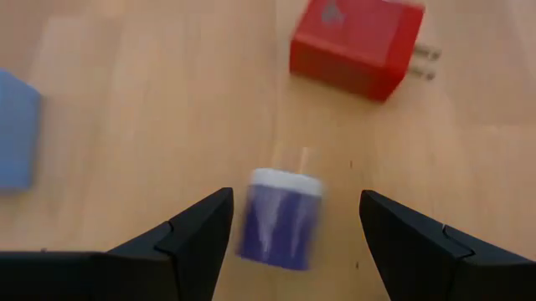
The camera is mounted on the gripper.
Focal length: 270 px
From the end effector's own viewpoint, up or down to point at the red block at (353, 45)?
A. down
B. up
B
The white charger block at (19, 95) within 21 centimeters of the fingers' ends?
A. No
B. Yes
B
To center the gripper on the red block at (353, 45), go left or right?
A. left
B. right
B
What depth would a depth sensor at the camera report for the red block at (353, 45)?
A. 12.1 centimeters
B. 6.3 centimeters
A
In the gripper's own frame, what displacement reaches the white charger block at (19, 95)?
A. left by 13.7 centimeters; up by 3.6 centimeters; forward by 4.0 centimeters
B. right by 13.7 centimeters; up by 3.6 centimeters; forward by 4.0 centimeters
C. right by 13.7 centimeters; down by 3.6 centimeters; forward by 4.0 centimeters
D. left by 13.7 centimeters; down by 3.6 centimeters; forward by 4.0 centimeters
A
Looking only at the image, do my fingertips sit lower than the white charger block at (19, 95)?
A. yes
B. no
A
